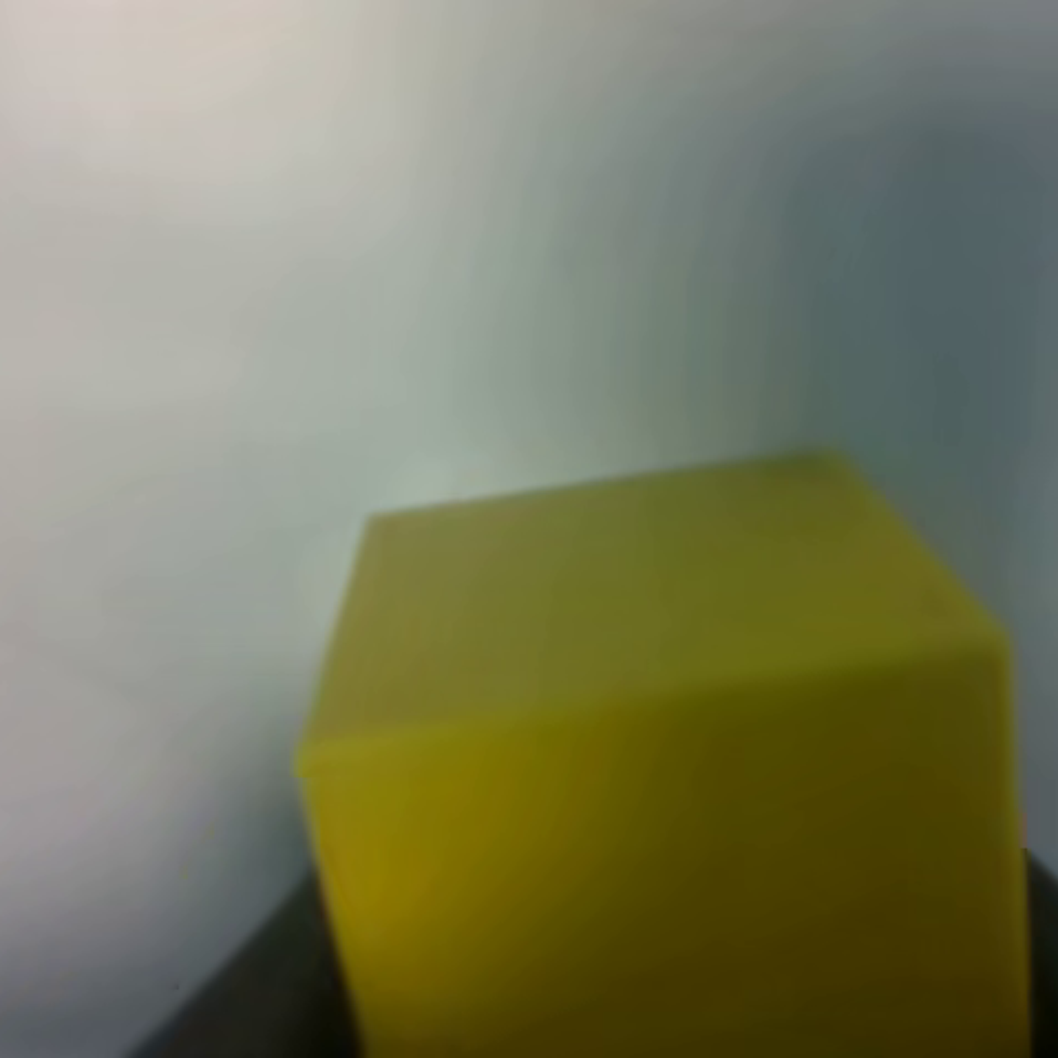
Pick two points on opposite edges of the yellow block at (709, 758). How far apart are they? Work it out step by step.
True span: about 4.2 cm
Endpoints: (301, 758), (1012, 758)
Apparent span = 1012 - 301 = 711 px
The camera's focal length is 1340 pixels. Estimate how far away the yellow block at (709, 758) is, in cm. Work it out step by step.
Depth = focal length * true span / apparent span = 1340 * 4.2 / 711 = 7.9 cm
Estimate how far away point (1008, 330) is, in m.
0.114
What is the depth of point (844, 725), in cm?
7.9
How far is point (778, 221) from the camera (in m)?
0.109
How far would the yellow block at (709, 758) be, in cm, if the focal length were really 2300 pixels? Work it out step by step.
Depth = focal length * true span / apparent span = 2300 * 4.2 / 711 = 13.6 cm
